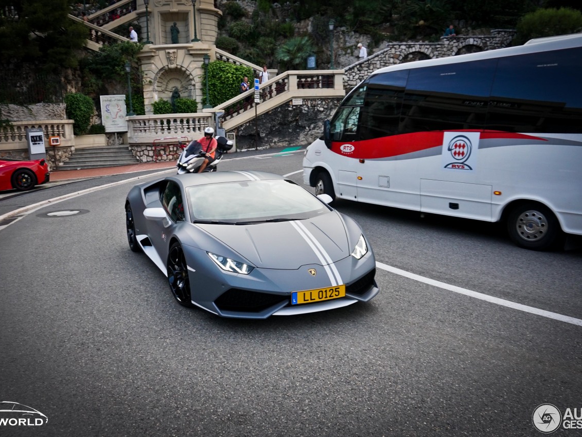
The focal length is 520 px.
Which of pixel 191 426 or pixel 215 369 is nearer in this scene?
pixel 191 426

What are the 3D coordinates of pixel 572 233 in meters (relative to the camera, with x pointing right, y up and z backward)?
(3.97, -0.22, -7.46)

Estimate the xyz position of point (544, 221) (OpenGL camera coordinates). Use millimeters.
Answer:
(3718, -37, -7729)

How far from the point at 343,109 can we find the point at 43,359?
7.96m

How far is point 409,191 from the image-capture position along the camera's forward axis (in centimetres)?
950

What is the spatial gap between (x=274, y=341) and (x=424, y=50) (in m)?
32.6

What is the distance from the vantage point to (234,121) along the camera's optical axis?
27599 millimetres

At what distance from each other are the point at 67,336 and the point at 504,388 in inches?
151

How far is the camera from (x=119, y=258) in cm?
774

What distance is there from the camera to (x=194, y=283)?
5.12m

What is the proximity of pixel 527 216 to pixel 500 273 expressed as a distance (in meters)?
1.60

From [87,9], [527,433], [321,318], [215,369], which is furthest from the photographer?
[87,9]

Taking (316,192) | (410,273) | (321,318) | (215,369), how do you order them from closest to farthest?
(215,369) < (321,318) < (410,273) < (316,192)

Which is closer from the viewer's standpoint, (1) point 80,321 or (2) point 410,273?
(1) point 80,321

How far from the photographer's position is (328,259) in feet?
16.7

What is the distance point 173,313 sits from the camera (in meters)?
5.42

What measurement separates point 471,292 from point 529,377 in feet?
6.56

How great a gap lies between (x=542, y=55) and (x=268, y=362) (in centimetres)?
612

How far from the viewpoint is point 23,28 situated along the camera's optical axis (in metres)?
26.1

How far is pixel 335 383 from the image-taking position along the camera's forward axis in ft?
12.9

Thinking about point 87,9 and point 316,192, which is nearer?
point 316,192

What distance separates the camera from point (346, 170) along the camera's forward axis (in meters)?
10.8

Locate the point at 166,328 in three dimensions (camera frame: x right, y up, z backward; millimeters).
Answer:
(-1208, -1069, -5034)
